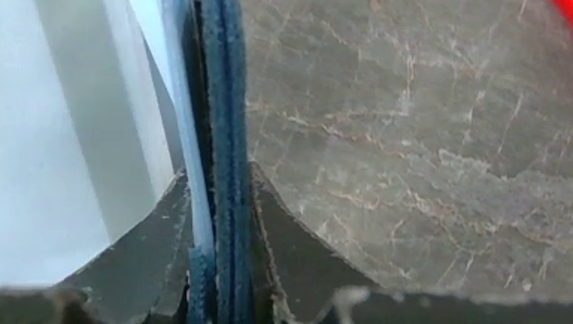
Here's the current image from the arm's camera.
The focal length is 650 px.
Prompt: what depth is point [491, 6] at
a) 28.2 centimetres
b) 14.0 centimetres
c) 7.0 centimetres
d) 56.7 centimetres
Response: a)

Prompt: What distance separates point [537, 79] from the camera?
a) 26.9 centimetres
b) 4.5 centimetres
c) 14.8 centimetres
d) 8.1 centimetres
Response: a)

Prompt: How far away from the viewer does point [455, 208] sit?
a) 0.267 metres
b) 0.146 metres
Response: a)

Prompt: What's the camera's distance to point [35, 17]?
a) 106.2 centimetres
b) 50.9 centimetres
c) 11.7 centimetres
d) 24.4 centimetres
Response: c)

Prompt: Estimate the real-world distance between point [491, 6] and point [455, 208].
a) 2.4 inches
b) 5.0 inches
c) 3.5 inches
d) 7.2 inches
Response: c)

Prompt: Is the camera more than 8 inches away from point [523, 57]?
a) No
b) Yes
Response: b)

